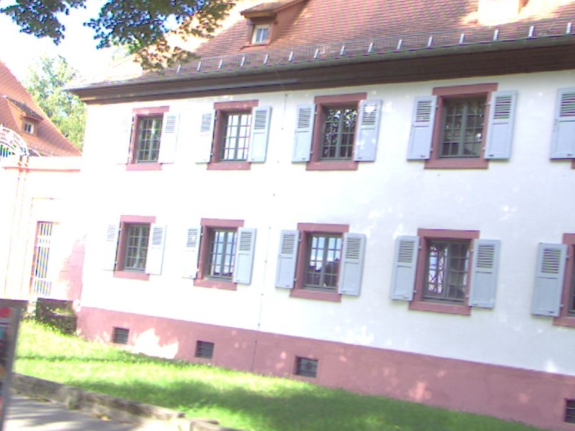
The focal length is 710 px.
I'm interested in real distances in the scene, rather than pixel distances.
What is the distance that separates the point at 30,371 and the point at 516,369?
926 cm

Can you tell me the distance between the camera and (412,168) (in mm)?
15996

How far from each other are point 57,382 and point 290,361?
30.2 feet

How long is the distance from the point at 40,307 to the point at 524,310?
12903 mm

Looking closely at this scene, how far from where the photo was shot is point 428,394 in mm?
14785

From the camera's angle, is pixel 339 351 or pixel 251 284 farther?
pixel 251 284

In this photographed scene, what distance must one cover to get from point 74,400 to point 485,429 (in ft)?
18.4

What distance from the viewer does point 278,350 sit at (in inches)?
668

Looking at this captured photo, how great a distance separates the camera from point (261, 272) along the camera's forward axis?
17.7 meters

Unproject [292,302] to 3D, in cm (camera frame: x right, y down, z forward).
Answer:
(13, 201, 1706)

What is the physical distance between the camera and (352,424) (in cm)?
879

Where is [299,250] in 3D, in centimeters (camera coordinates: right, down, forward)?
(29, 81, 1720)

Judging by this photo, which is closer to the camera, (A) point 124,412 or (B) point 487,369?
(A) point 124,412

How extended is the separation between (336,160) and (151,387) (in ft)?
29.4

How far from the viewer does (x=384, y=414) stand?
10.1 m

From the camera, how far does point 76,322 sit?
20777 millimetres

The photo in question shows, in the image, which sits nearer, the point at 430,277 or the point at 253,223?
the point at 430,277

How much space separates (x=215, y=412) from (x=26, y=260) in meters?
16.9

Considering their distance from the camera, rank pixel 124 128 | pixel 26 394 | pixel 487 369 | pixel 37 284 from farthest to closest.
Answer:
pixel 37 284
pixel 124 128
pixel 487 369
pixel 26 394

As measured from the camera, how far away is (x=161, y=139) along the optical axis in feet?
67.7

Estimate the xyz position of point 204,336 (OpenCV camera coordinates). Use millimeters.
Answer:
(-2151, 3024, 18208)

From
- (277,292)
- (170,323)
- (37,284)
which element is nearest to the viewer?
(277,292)

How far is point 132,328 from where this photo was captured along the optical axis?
19.6 m
